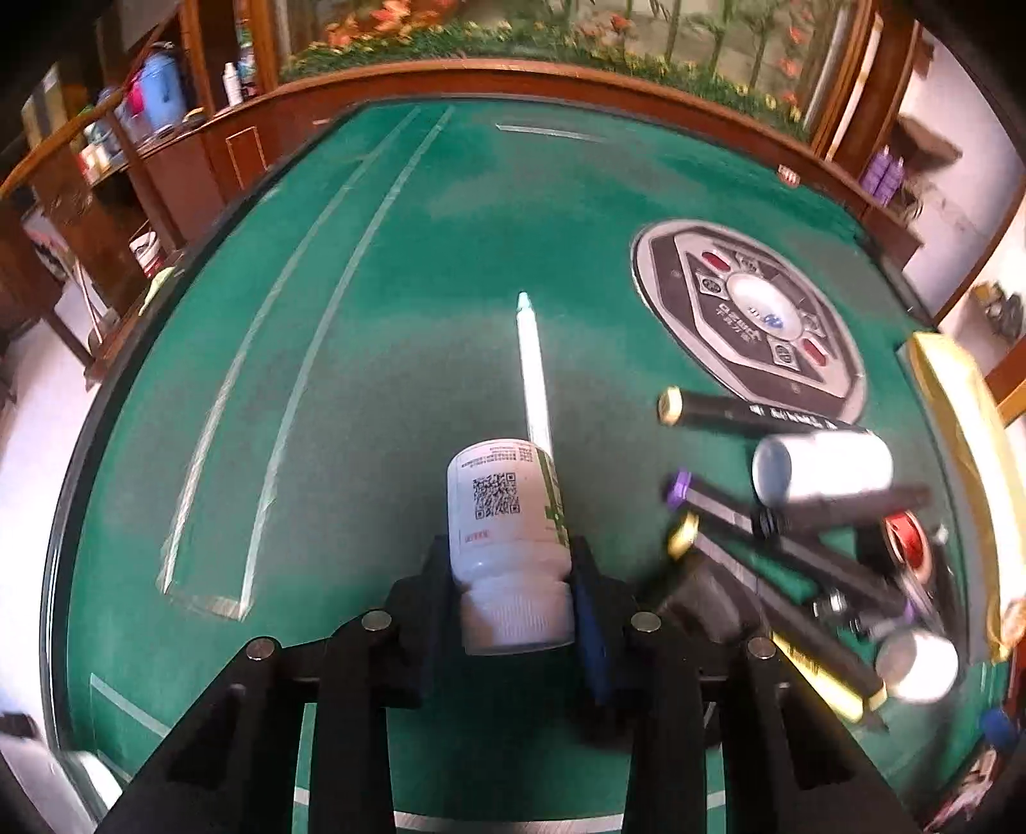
- Quick check: width of the white pill bottle at <507, 531>? Report lengths in inches.
- 1.3 inches
